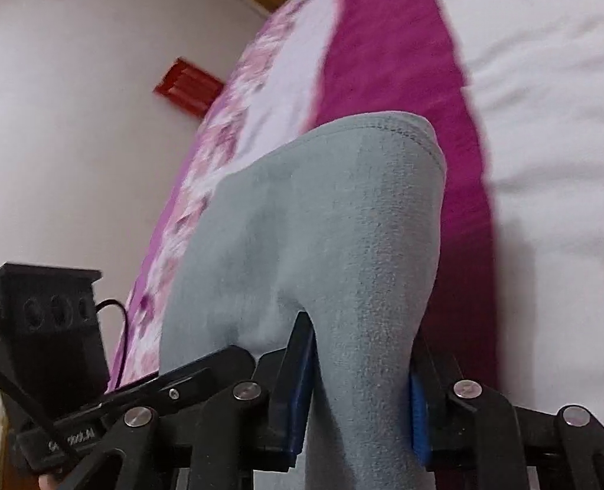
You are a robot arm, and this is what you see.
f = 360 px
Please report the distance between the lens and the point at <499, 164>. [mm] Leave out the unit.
150
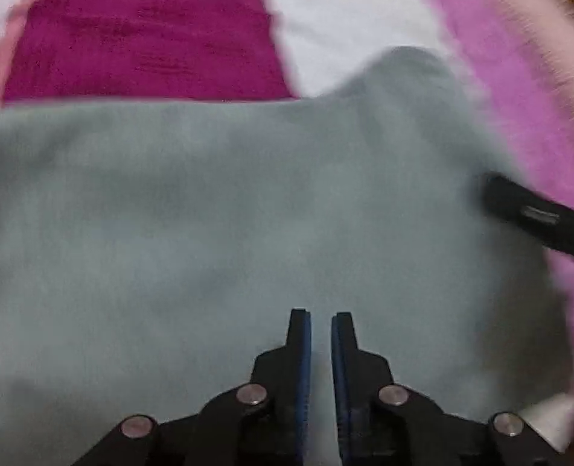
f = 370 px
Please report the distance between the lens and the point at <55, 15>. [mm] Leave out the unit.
156
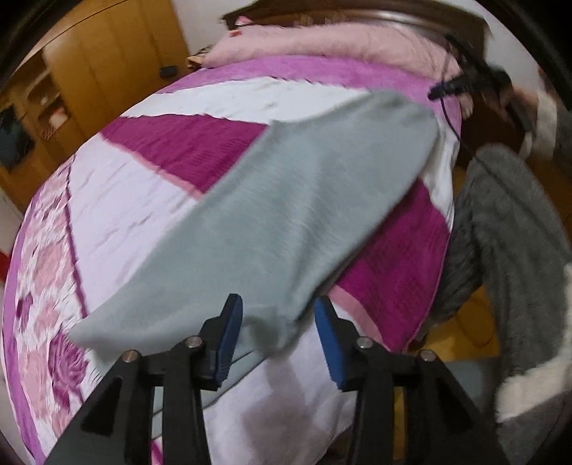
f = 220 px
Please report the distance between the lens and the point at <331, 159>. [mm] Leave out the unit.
247
